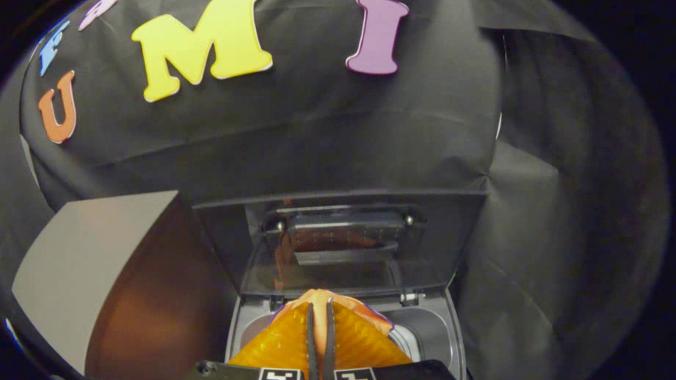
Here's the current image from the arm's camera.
The range offset of point (210, 156) beyond point (395, 373) is 55.5 cm.
Between point (177, 172) and point (233, 233), the one that lies farther from the camera is point (177, 172).
Along the camera's viewing axis, point (186, 171) is 61.7 cm out.
In camera coordinates, point (340, 160) has a depth of 69.9 cm.
Point (464, 185) sits 61.0 cm from the camera.
Going straight from point (210, 156) to point (464, 185) covers 73.7 cm.
Point (186, 171) and point (233, 233) sit about 50.3 cm from each other.
The distance separating point (340, 160) and point (177, 172) is roughly 50.8 cm.
